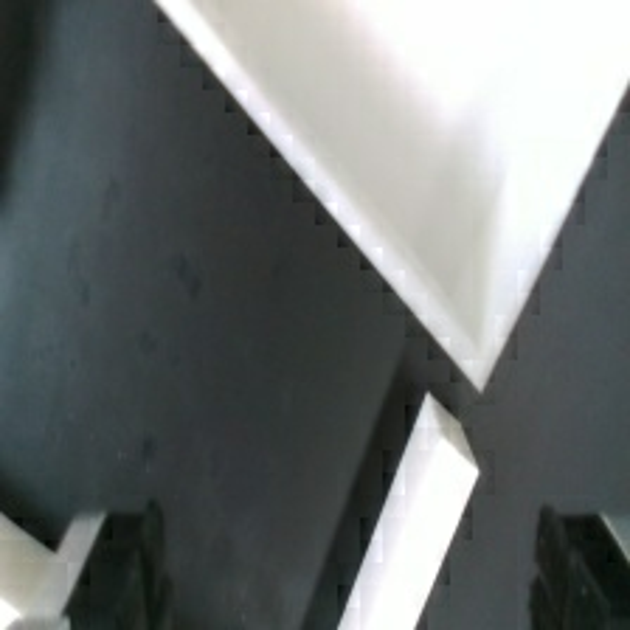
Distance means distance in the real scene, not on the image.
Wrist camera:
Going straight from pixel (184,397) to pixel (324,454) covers 7.7cm.
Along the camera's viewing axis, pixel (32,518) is 24.9cm out.
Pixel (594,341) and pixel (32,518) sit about 30.8cm from each other.
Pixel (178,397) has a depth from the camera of 23.6cm.
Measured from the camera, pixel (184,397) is 23.6cm away.
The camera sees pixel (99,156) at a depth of 21.6cm.
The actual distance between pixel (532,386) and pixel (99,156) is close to 22.8cm.
